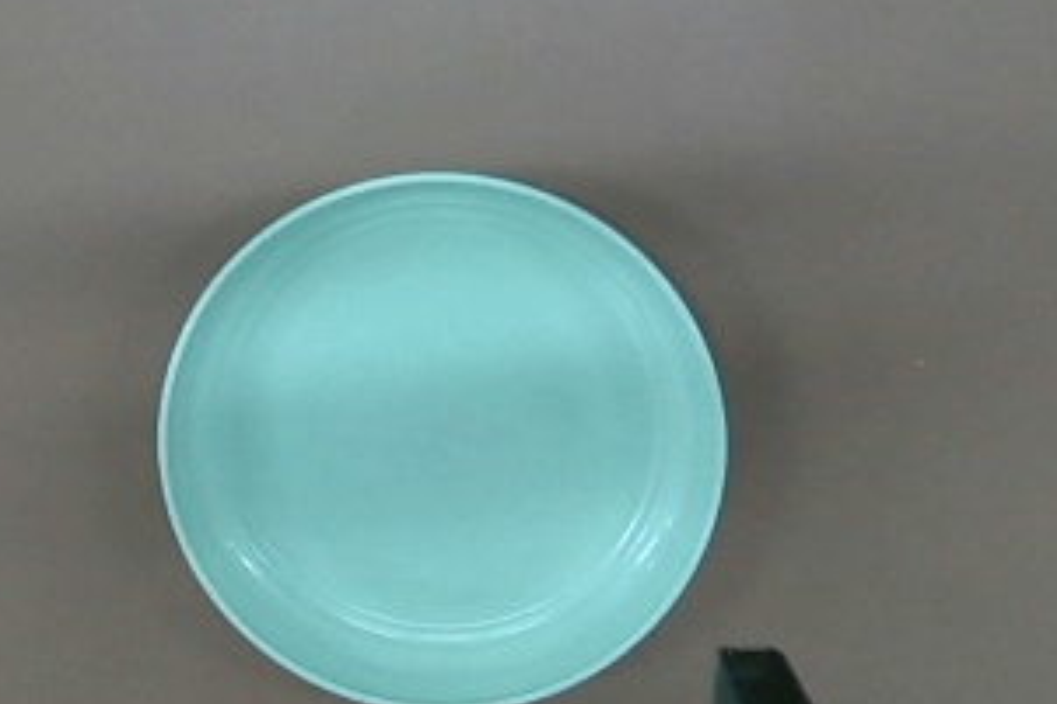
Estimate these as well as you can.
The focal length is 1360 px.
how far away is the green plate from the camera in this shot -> Looks like 0.491 m.
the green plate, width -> I'd put it at 0.194 m.
